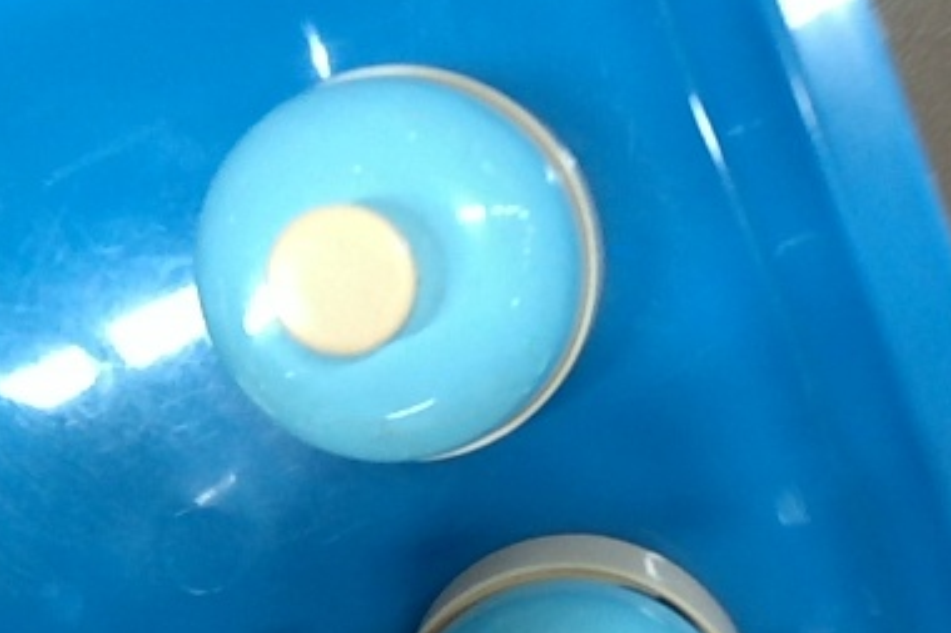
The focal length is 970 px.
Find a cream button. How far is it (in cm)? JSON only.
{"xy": [341, 268], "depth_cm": 12.4}
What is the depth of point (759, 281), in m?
0.165
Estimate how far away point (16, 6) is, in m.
0.164
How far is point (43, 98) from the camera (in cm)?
16.6
